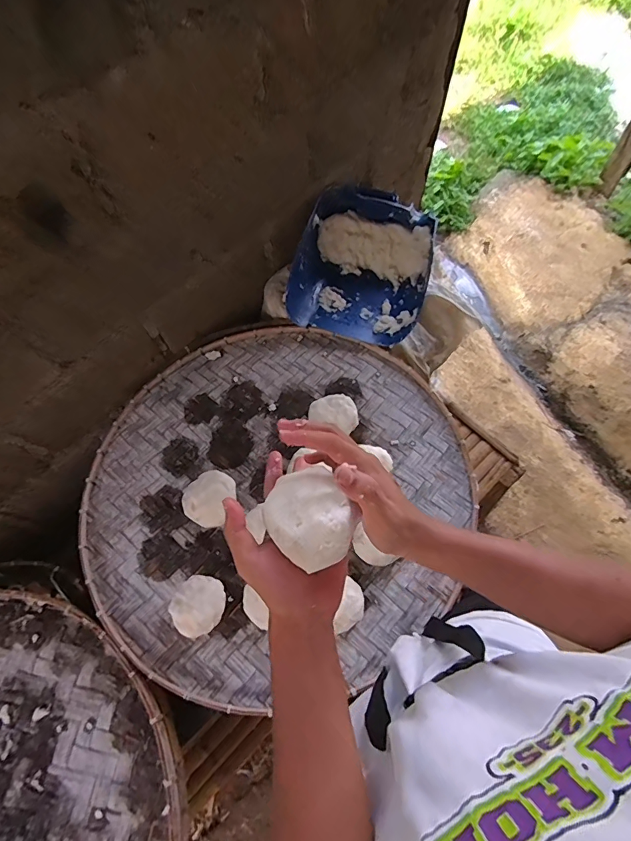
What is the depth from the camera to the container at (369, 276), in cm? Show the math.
Edges: (382, 190), (343, 337)
Real size across the line of sight ≈ 35.1 cm
Size in the image = √((382 - 343)² + (337 - 190)²) = 152 px
Focal length ≈ 420 px
Distance from the camera = focal length × real size / size in the image = 420 × 35.1 / 152 = 97.0 cm
